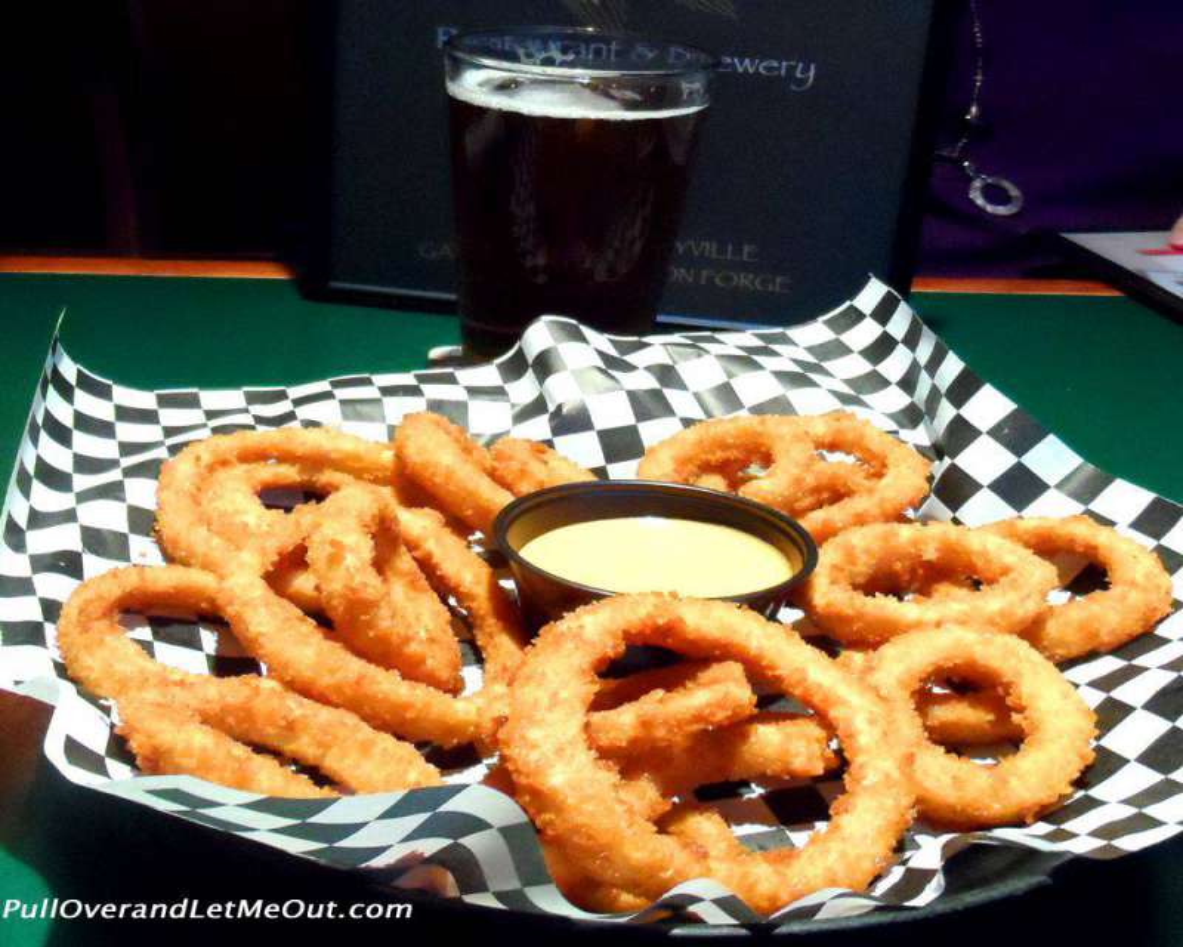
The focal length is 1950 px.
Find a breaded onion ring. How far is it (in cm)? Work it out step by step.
Pixel: (633, 838)
Endpoints: (512, 702), (908, 811)
Size in the image = √((908 − 512)² + (811 − 702)²) = 411 px
Real size ≈ 8.4 cm
Depth = focal length × real size ÷ size in the image = 1950 × 8.4 ÷ 411 = 39.9 cm
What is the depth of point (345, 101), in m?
0.655
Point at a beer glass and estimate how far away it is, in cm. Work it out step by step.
Pixel: (567, 175)
Endpoints: (507, 346), (596, 30)
Size in the image = √((596 − 507)² + (346 − 30)²) = 328 px
Real size ≈ 9.8 cm
Depth = focal length × real size ÷ size in the image = 1950 × 9.8 ÷ 328 = 58.3 cm
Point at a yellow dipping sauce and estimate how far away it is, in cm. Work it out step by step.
Pixel: (660, 555)
Endpoints: (521, 549), (799, 567)
Size in the image = √((799 − 521)² + (567 − 549)²) = 279 px
Real size ≈ 6.8 cm
Depth = focal length × real size ÷ size in the image = 1950 × 6.8 ÷ 279 = 47.5 cm
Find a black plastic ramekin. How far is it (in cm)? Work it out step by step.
Pixel: (638, 503)
Endpoints: (496, 539), (806, 533)
Size in the image = √((806 − 496)² + (539 − 533)²) = 310 px
Real size ≈ 7.7 cm
Depth = focal length × real size ÷ size in the image = 1950 × 7.7 ÷ 310 = 48.4 cm
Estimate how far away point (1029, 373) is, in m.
0.666
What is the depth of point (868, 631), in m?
0.472
